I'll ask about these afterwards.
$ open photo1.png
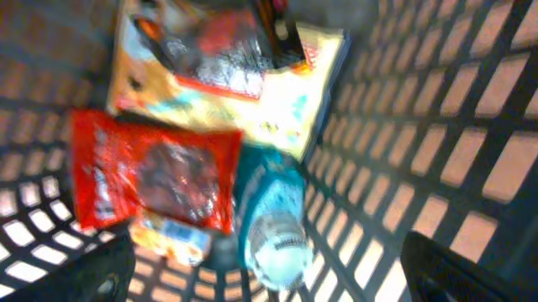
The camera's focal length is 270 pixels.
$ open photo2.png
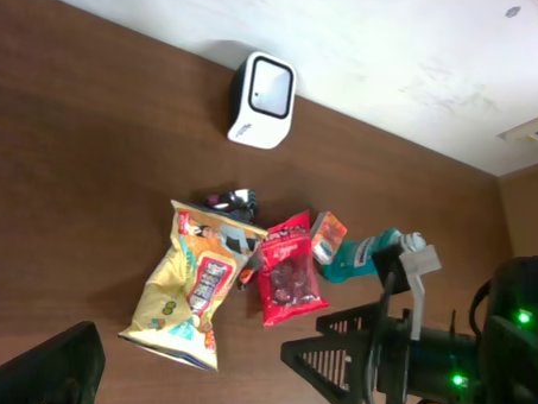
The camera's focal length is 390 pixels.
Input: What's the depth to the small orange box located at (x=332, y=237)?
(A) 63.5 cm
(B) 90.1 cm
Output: (A)
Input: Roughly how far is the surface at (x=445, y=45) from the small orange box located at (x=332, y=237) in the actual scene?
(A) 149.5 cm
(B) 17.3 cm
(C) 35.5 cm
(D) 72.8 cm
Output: (C)
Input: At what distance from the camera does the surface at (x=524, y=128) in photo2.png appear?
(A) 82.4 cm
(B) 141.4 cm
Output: (A)
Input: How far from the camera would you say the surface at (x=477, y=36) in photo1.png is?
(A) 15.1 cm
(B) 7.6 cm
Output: (A)
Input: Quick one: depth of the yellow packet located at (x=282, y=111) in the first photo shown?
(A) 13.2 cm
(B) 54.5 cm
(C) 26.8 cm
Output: (C)
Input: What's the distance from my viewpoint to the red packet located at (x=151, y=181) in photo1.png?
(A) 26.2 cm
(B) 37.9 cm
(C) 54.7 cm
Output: (A)
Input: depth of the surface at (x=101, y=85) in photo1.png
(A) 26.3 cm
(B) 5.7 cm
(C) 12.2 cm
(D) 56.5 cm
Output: (A)
